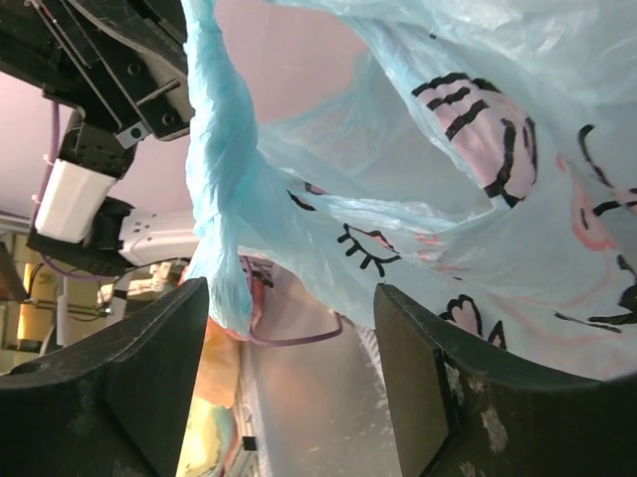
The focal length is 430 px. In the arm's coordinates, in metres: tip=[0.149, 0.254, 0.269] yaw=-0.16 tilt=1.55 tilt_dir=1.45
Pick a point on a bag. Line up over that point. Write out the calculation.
Bag: at (491, 183)
Spot straight below the gripper: (287, 288)
Gap right in the picture ≈ 0.069 m
Gap up in the picture ≈ 0.002 m
Picture right, in the arm's axes = (cos(yaw), sin(yaw)) = (cos(-0.16), sin(-0.16)) = (0.987, -0.159)
Picture up, in the arm's axes = (-sin(yaw), cos(yaw)) = (0.159, 0.987)
Move = gap right × picture right + gap up × picture up = 0.069 × (0.987, -0.159) + 0.002 × (0.159, 0.987) = (0.068, -0.009) m
Goal = tip + move = (0.149, 0.254) + (0.068, -0.009) = (0.217, 0.245) m
Length of the move = √(0.068² + (-0.009)²) = 0.069 m
Lined up before moving (within 0.02 m)? 0.069 ≥ 0.02, so no
